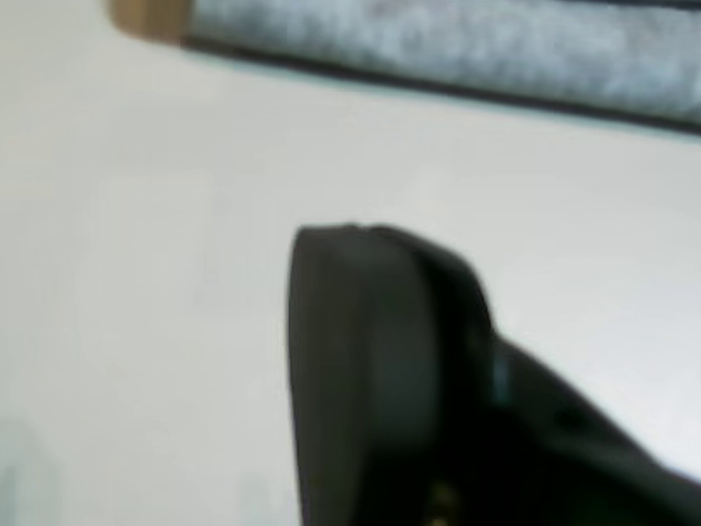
Quick one: depth of the point at column 608, row 196? 228 millimeters.
How far into the scene is the point at column 82, row 376, counting from the camera? 183 millimeters.
Depth reading at the point at column 633, row 371? 218 millimeters.
